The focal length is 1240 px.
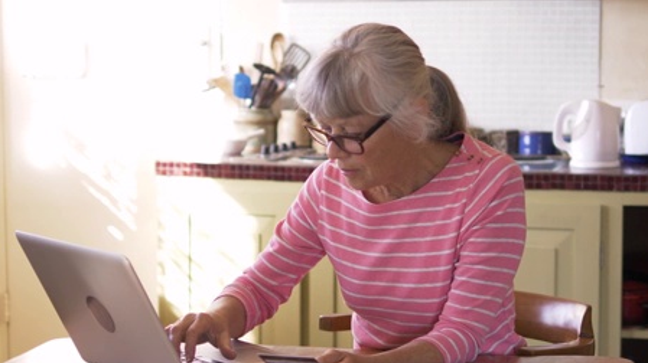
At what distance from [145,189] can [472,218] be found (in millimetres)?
2467

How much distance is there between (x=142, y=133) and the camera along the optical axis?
4.34m

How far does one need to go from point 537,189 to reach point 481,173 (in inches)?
58.2

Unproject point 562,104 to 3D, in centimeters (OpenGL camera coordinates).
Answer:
(77, 25, -402)

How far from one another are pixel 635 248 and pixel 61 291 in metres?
2.52

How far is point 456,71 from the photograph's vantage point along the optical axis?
4098 millimetres

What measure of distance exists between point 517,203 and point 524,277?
153 cm

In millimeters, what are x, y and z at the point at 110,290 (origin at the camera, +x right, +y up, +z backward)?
(-301, -153, -1753)

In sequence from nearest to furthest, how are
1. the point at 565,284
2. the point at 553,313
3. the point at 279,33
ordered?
the point at 553,313
the point at 565,284
the point at 279,33

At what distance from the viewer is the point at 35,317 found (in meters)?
4.50

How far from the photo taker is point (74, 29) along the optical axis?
4.36 meters

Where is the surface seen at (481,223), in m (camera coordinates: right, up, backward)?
(0.26, -0.07, -2.02)

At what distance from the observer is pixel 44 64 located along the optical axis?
14.4 feet

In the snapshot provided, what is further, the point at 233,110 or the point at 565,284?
the point at 233,110

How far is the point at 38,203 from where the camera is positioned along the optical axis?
175 inches

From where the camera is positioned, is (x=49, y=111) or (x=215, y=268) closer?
(x=215, y=268)

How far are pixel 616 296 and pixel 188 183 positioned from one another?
130 centimetres

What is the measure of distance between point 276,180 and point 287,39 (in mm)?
713

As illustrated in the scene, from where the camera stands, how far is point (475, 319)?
195cm

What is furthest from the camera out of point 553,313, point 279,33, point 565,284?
point 279,33

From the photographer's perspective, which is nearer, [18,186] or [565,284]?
[565,284]

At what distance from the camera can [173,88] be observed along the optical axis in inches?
169

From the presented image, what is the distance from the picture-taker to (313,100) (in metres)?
2.03
